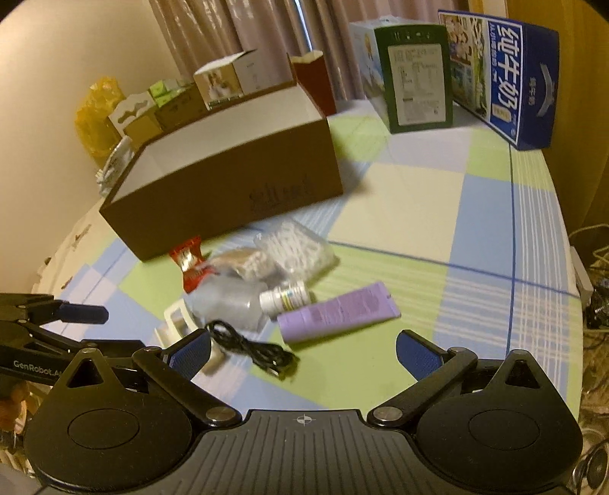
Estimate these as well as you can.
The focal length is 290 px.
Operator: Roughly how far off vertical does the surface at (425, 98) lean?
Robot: 0 deg
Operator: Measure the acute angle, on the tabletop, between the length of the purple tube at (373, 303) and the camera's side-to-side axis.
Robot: 15 deg
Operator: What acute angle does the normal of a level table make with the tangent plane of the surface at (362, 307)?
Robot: 73 deg
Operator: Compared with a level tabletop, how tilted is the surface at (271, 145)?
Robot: 89 deg
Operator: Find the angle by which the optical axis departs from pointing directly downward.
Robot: 45 deg
